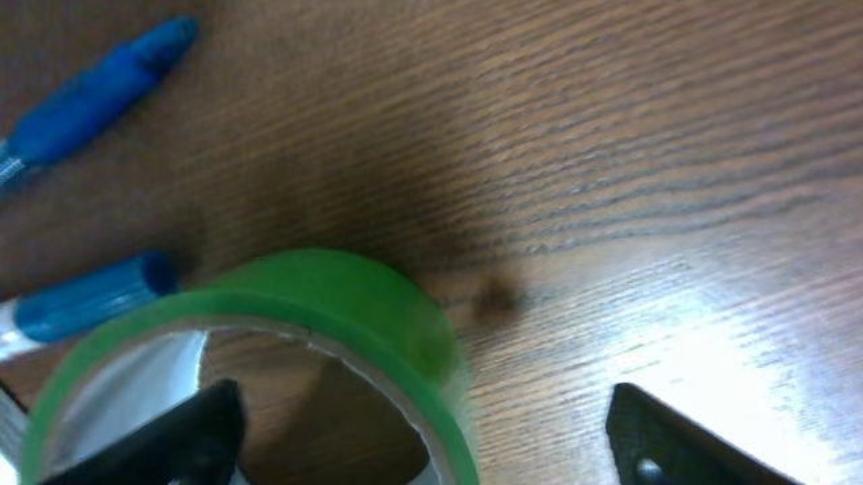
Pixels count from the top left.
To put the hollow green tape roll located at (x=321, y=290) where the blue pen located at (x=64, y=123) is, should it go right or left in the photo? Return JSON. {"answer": "left"}
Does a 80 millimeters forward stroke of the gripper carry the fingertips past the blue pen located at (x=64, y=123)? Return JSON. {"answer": true}
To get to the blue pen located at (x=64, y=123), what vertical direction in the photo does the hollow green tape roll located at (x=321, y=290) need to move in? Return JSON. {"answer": "up"}
